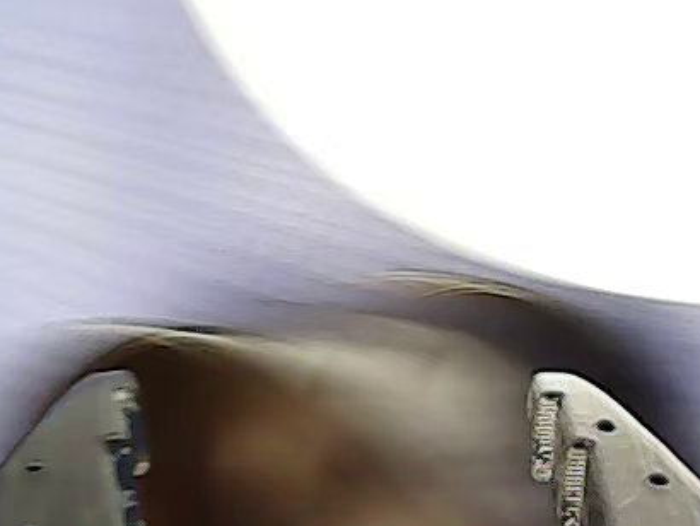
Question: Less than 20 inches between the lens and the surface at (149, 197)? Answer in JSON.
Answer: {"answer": true}

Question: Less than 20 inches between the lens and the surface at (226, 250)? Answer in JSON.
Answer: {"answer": true}

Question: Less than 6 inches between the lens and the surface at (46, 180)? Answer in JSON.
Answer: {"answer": false}

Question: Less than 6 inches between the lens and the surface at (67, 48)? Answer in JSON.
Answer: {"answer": false}

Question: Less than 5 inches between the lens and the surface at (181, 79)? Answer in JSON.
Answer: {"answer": false}

